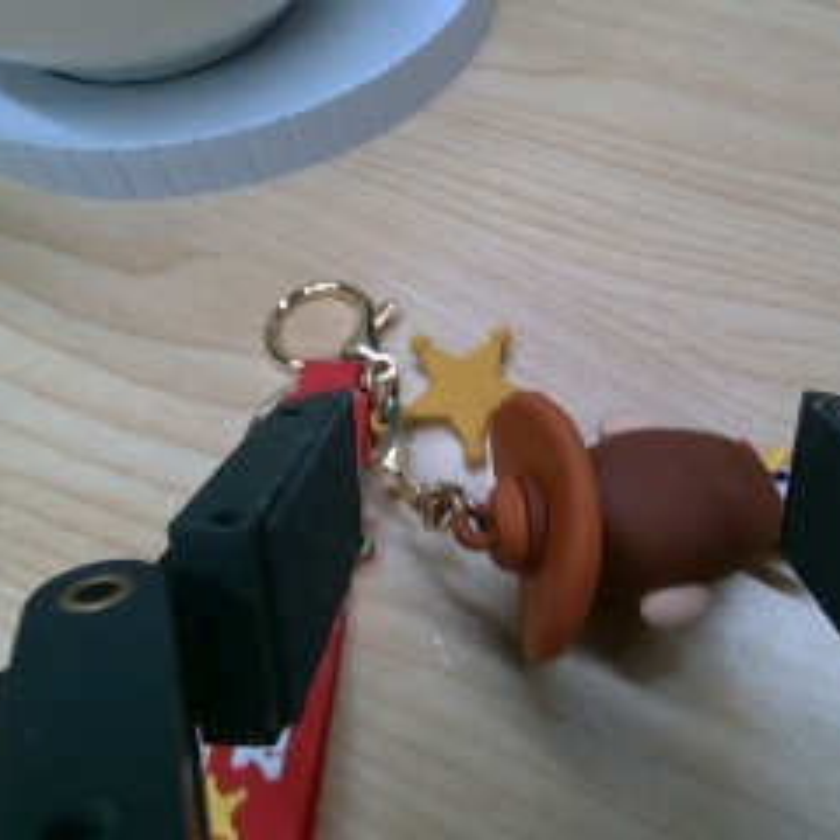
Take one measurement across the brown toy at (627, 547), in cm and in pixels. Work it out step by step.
True size ≈ 4.1 cm
Opposite edges: (470, 511), (732, 571)
Size in pixels = √((732 − 470)² + (571 − 511)²) = 269 px
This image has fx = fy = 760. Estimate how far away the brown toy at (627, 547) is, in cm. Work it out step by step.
Depth = focal length × true size ÷ size in pixels = 760 × 4.1 ÷ 269 = 11.6 cm
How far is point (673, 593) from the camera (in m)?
0.112
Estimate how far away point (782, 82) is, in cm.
19.8
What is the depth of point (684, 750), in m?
0.118
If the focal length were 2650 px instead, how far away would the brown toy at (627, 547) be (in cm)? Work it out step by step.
Depth = focal length × true size ÷ size in pixels = 2650 × 4.1 ÷ 269 = 40.4 cm
